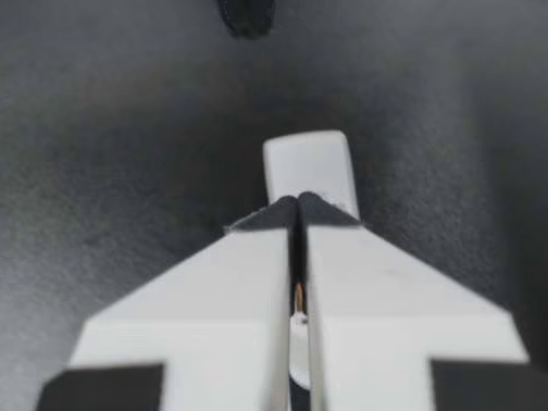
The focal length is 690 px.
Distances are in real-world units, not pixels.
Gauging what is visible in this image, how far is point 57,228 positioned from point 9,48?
0.15m

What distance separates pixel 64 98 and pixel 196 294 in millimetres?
399

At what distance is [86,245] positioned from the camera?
0.39m

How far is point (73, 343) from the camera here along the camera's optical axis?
36.4cm

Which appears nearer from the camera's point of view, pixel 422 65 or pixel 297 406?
pixel 297 406

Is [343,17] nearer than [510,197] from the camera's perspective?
No

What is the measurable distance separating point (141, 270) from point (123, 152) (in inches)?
3.18

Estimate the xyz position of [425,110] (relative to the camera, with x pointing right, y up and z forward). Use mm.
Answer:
(91, 57, 415)

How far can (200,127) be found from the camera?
0.42m

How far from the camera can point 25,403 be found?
13.78 inches

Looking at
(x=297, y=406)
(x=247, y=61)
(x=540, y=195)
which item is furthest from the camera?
(x=247, y=61)

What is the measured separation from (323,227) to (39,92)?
391 mm

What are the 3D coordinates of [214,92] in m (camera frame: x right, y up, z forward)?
(-0.037, 0.071, 0.437)

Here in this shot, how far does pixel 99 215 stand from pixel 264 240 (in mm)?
319

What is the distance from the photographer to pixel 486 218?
1.235 feet

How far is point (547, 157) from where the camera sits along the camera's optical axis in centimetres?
39.1

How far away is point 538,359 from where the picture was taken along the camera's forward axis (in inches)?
13.22

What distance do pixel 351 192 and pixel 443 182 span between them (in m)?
0.06

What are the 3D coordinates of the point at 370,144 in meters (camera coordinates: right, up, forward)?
(0.056, 0.036, 0.407)

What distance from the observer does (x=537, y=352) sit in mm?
337

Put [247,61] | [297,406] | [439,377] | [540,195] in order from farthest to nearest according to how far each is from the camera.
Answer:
[247,61]
[540,195]
[297,406]
[439,377]

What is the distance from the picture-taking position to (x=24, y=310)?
375 mm

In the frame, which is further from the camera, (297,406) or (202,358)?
(297,406)
